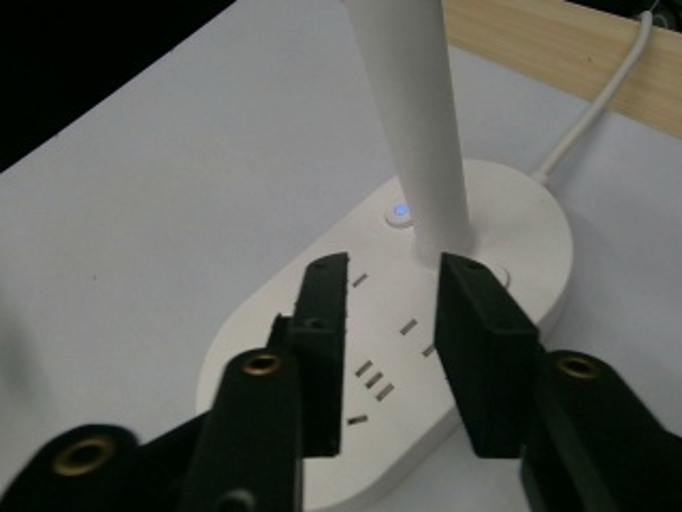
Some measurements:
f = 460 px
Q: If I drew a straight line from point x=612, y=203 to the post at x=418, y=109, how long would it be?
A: 14.2 centimetres
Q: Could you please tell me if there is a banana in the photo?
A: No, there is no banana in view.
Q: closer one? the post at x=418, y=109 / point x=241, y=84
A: Should be the post at x=418, y=109.
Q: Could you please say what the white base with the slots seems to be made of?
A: It seems to be made of plastic.
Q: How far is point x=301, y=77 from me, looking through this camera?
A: I'd estimate 34.0 centimetres.
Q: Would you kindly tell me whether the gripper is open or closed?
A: The gripper is open, with a gap between its jaws.
